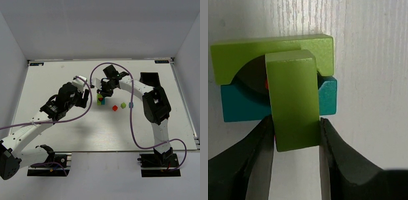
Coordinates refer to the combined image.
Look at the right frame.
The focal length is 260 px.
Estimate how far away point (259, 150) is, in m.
0.10
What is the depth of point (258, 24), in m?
0.18
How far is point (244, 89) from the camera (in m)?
0.17
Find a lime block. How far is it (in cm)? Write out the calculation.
Pixel: (293, 98)
Edge pixels: (270, 102), (318, 97)
Size in pixels = √((318 − 270)² + (102 − 97)²) = 48 px
Actual size ≈ 2.5 cm
Depth = focal length × actual size / size in pixels = 260 × 2.5 / 48 = 13.5 cm
